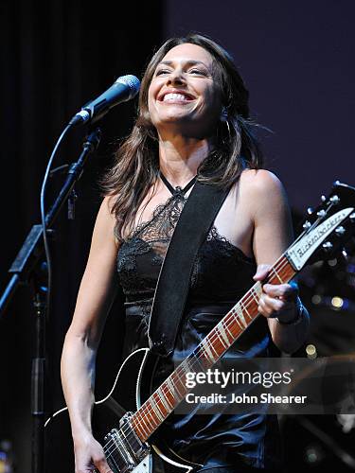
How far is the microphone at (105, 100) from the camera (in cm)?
460.9
